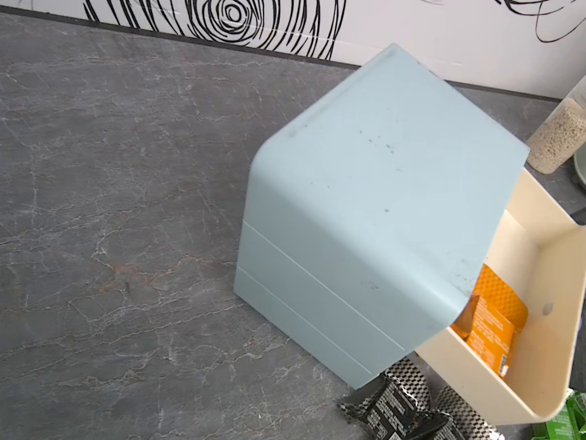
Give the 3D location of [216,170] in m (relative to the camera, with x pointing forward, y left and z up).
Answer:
(0.397, 0.073, 0.045)

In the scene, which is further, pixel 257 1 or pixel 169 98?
pixel 257 1

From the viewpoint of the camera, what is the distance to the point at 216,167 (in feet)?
1.31

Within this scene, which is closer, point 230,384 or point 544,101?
point 230,384

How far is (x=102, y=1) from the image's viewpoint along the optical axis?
0.49 metres

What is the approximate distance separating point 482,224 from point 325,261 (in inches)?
3.73

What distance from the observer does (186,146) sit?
40.4 centimetres

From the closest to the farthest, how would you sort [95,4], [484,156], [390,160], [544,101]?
[390,160], [484,156], [95,4], [544,101]

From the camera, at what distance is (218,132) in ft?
1.39

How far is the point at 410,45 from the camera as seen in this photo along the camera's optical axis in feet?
1.95

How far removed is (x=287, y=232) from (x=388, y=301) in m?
0.07

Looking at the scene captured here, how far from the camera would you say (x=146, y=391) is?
0.27 metres

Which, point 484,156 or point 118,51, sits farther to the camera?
point 118,51

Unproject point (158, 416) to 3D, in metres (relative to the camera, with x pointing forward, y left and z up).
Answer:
(0.266, 0.093, -0.132)

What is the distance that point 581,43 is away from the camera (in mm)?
644

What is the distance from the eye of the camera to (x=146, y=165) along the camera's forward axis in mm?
383

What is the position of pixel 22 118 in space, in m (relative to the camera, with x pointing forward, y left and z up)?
(0.384, 0.236, 0.082)

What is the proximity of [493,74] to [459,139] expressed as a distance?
0.54m

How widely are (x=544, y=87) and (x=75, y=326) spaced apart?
2.796 ft

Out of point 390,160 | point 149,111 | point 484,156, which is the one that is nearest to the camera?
point 390,160

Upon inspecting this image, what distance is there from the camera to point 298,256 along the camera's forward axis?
218 millimetres

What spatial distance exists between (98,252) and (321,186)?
0.22 m

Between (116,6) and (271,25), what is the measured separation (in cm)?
18.2
